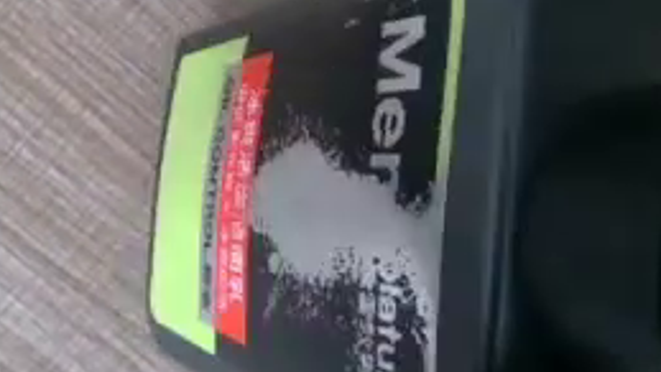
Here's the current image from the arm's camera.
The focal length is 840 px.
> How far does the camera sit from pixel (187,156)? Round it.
15 cm.
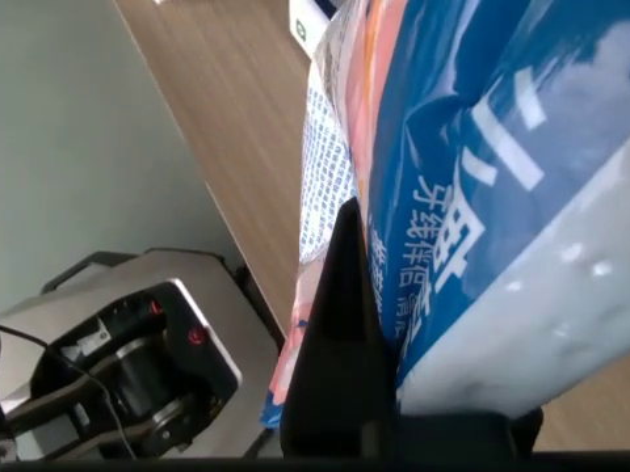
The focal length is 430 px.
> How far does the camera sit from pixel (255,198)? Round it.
40 cm.
